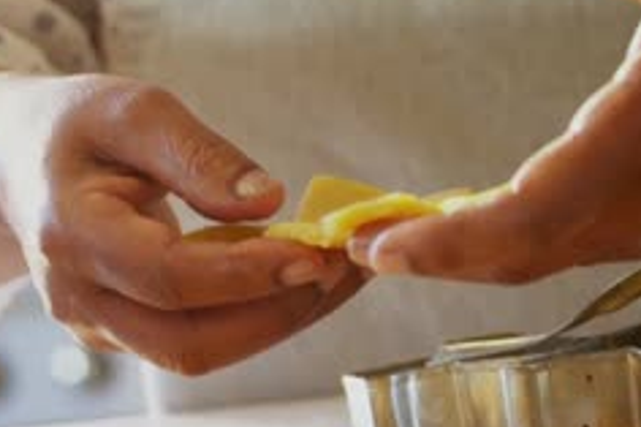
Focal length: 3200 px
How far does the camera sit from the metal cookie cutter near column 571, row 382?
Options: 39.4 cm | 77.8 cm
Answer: 77.8 cm
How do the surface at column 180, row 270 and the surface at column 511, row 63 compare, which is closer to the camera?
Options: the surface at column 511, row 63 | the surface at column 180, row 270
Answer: the surface at column 180, row 270
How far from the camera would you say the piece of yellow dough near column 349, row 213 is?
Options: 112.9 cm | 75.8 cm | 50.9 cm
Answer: 75.8 cm
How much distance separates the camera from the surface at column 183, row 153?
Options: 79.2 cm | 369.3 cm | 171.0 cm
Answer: 79.2 cm
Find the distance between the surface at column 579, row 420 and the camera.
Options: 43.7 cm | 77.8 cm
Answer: 77.8 cm
